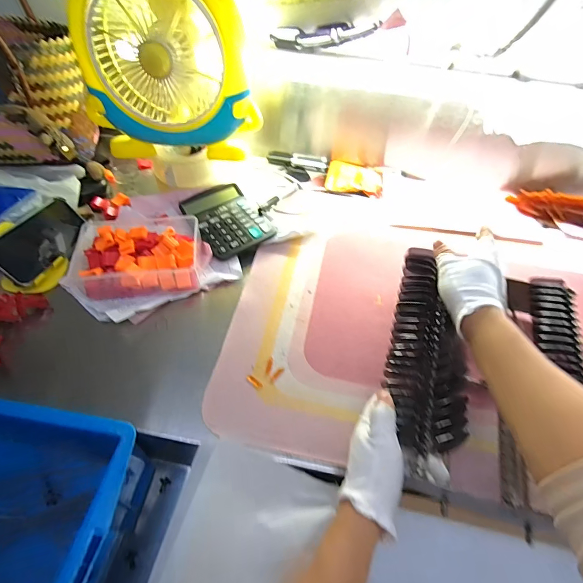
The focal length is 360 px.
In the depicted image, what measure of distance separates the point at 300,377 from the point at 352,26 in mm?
568

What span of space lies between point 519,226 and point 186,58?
0.662 meters

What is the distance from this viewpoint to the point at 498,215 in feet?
2.339

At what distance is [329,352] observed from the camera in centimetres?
49.9

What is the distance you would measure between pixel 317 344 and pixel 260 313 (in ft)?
0.322

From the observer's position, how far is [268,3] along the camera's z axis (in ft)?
1.966

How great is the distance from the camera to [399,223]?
68.7 cm

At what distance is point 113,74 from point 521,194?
78.4cm

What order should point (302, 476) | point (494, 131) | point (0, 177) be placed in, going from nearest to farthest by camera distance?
point (302, 476) → point (0, 177) → point (494, 131)

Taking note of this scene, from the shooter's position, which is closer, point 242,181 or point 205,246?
point 205,246

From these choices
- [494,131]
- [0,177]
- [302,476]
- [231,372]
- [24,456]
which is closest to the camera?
[302,476]

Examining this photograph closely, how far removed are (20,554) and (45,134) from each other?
65.9 centimetres

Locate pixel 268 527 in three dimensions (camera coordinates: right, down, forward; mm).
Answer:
(-24, 250, 381)

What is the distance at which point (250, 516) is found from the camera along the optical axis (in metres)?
0.381

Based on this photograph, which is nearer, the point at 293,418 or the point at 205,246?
the point at 293,418

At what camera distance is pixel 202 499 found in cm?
37.0

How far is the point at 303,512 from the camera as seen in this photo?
1.284 ft

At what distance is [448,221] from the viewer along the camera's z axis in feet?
2.282

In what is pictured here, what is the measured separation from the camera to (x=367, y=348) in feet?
1.641

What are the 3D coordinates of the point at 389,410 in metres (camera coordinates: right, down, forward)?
(0.099, 0.119, 0.360)

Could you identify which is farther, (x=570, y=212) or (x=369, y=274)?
(x=570, y=212)

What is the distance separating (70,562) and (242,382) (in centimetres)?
24.1

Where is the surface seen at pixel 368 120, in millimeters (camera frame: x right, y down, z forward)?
(154, -341, 718)
